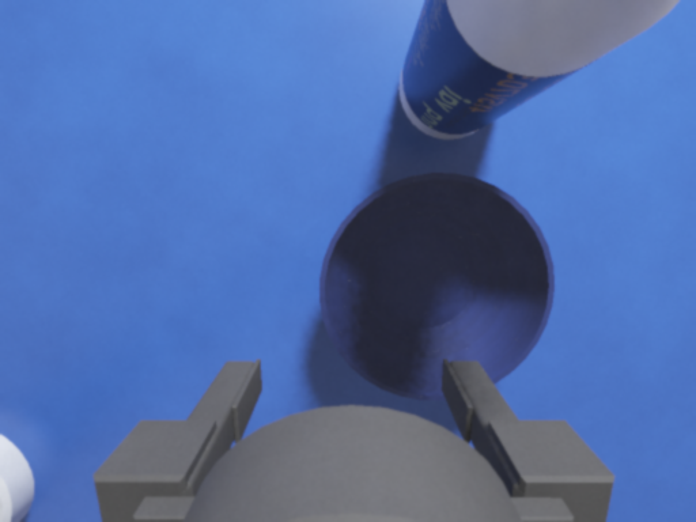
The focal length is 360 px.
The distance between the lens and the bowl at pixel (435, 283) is 22.1 cm.
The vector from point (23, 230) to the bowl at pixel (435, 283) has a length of 26.3 cm.
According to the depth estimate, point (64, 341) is 23.8 cm from the camera.
